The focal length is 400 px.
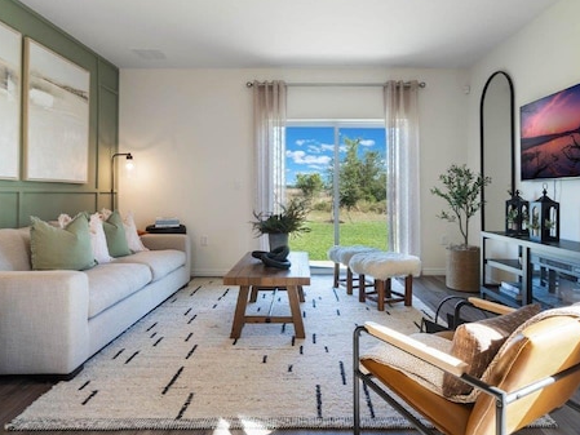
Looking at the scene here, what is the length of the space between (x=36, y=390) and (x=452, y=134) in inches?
196

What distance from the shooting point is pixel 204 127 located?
17.0 feet

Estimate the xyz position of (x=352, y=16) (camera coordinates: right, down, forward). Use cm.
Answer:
(57, -186, 362)

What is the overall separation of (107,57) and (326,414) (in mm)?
4723

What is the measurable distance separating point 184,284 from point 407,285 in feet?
7.99

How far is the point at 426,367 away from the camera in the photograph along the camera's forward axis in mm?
1392

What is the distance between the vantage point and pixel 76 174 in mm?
4337

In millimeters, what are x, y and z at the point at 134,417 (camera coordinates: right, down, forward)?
(-733, 949, 1908)

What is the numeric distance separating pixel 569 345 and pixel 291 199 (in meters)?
4.21

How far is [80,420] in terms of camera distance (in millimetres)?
1883

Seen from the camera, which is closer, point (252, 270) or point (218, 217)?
point (252, 270)

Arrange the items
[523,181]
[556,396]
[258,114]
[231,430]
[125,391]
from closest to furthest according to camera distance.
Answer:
[556,396], [231,430], [125,391], [523,181], [258,114]

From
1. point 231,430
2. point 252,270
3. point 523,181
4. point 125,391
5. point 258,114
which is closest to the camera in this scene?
point 231,430

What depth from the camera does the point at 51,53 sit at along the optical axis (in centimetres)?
386

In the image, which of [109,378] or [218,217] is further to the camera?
[218,217]

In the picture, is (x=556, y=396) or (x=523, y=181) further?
(x=523, y=181)

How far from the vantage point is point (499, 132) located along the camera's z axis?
433cm

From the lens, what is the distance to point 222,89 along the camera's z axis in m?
5.17

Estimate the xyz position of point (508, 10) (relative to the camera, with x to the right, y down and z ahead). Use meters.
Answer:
(1.97, -1.86, 3.49)

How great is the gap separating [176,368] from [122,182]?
348 centimetres

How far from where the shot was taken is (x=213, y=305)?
3.82 m

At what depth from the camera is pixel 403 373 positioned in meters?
1.45

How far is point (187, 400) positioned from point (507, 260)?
3190mm
